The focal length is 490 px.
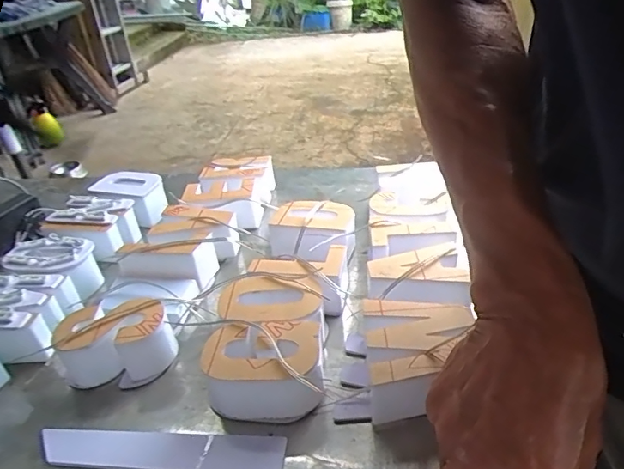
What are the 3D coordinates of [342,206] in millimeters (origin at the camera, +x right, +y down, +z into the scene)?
(33, -29, 513)

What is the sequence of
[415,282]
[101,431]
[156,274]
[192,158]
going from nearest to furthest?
[101,431] < [415,282] < [156,274] < [192,158]

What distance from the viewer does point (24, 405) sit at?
396mm

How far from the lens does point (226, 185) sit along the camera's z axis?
58.5cm

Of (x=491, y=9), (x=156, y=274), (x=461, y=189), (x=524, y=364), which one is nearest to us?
(x=524, y=364)

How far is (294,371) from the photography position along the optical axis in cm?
32.5

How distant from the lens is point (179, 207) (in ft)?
1.778

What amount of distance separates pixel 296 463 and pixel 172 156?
267.8 cm

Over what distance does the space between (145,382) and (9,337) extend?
0.119 m

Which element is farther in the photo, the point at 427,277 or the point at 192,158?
the point at 192,158

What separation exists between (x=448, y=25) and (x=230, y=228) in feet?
0.969

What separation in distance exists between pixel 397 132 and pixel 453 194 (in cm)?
270.4

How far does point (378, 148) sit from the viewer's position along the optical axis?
2.745 metres

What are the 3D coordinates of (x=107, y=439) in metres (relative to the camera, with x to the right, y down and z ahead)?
(-0.146, 0.147, 0.351)

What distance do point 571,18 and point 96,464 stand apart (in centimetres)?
37.8

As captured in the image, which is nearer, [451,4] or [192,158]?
[451,4]

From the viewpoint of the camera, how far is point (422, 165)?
56.8cm

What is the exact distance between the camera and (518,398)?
0.222m

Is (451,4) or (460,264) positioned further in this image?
(460,264)

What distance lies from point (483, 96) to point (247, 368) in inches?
9.28

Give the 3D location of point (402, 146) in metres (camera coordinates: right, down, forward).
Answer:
(0.511, -0.493, 2.722)

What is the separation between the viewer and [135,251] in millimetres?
478

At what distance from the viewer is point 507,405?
0.223m
